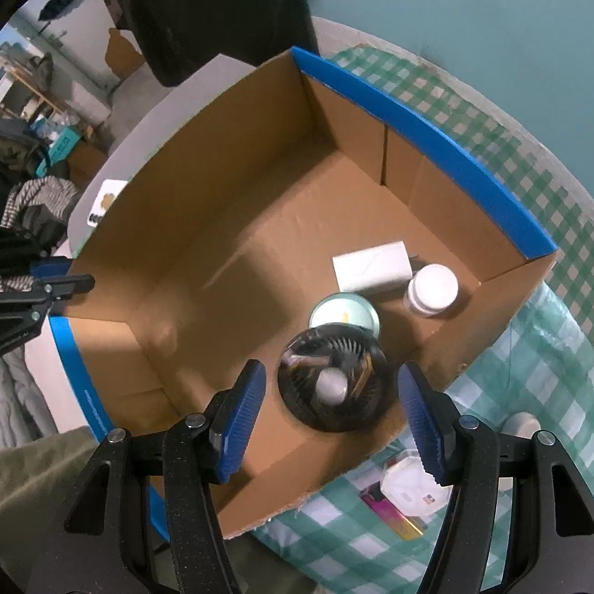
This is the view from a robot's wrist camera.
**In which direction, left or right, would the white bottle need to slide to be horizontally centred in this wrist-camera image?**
left

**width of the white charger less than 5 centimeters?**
yep

